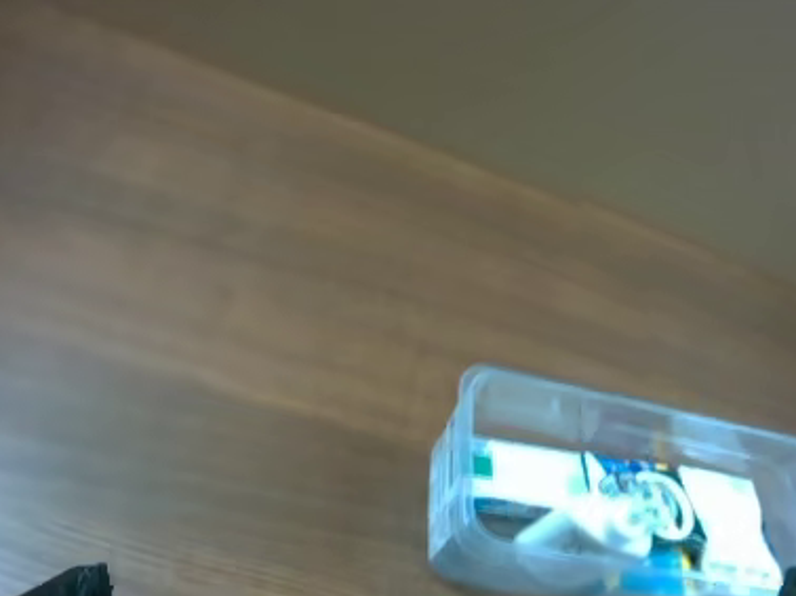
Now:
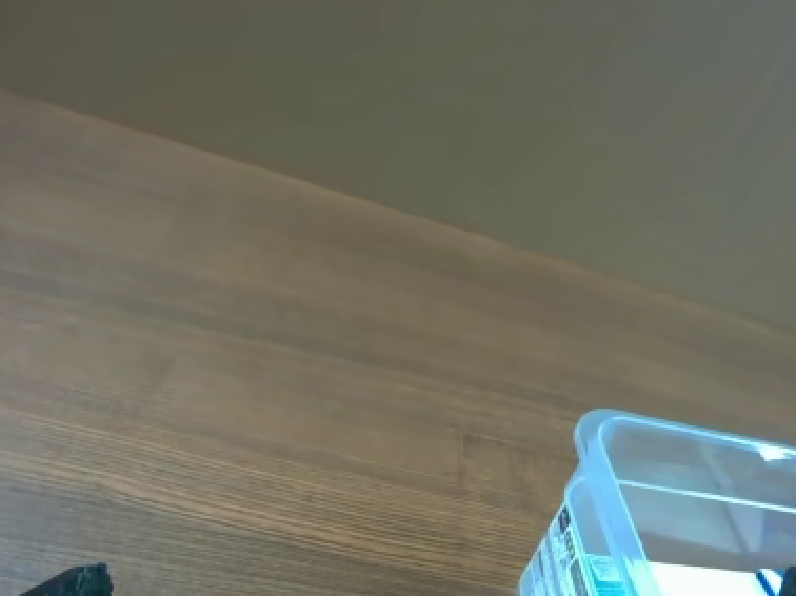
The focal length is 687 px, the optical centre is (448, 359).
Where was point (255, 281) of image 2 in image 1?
[288, 218]
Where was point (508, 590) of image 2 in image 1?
[427, 451]
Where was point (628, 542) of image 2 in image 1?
[465, 451]
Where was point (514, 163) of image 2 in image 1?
[497, 110]
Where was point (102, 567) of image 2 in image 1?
on the gripper
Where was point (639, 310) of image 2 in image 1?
[585, 235]
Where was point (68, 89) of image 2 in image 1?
[142, 25]
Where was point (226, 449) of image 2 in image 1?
[268, 355]
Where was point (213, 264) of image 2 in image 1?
[258, 203]
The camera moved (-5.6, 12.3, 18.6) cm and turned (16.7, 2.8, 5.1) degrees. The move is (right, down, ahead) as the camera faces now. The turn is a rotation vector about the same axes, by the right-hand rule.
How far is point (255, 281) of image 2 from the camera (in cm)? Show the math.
Match in image 1: (288, 218)
Lens distortion: small
With the camera's turn undone = (288, 218) rotated by (-16.7, -2.8, -5.1) degrees = (251, 436)
Shift in y = 436 - 281 = 155 px
Pixels from centre = 436 - 359 = 77 px
Depth = (focal length * move down - pixels from centre * move ahead) / shift = (687 * 12.3 - 77 * 18.6) / 155 = (8450.1 - 1432.2) / 155 = 7017.9 / 155 = 45.3 cm
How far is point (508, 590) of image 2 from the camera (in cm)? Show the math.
Match in image 1: (427, 451)
Lens distortion: small
With the camera's turn undone = (427, 451) rotated by (-16.7, -2.8, -5.1) degrees = (408, 673)
Shift in x = 408 - 508 = -100 px
Pixels from centre = 408 - 448 = -40 px
Depth = (focal length * move right - pixels from centre * move ahead) / shift = (687 * (-5.6) - (-40) * 18.6) / (-100) = (-3847.2 - (-744)) / (-100) = -3103.2 / (-100) = 31.0 cm
